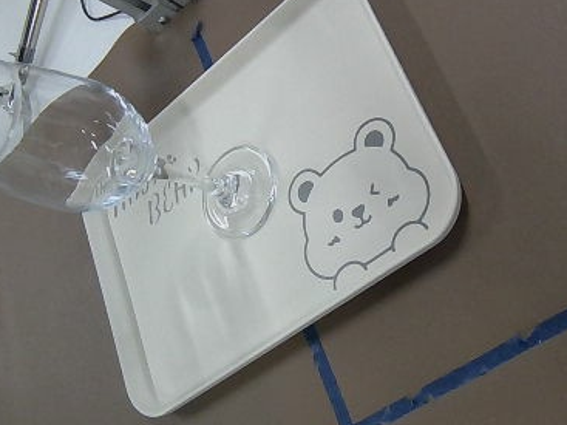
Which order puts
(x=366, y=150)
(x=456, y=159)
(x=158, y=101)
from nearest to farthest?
(x=456, y=159), (x=366, y=150), (x=158, y=101)

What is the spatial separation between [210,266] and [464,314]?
209 mm

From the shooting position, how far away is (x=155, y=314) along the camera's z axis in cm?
57.0

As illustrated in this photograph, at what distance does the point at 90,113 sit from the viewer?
16.25 inches

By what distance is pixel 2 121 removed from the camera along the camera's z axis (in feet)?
1.287

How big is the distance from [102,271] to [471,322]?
326 mm

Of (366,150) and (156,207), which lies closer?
(366,150)

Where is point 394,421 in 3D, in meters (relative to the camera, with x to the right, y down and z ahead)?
(0.067, 0.126, 0.425)

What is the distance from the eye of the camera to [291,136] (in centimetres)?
51.3

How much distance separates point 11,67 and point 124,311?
0.816ft

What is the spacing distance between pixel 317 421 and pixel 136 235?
0.753 ft

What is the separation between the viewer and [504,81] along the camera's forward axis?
41.8 centimetres

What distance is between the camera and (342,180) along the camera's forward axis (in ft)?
1.571

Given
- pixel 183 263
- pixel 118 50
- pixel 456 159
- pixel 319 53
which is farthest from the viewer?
pixel 118 50

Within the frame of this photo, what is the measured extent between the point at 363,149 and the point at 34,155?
19.9 centimetres

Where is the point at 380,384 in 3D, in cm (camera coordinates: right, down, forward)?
(6.0, 10.6, 43.5)

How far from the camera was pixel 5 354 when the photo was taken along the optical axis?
69.1 centimetres

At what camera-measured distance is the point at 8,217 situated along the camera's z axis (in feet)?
2.391

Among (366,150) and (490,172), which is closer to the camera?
(490,172)

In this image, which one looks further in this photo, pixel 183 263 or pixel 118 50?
pixel 118 50

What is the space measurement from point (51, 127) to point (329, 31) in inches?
8.14

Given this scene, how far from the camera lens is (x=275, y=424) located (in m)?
0.481

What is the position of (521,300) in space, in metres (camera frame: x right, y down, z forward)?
(0.133, 0.049, 0.388)
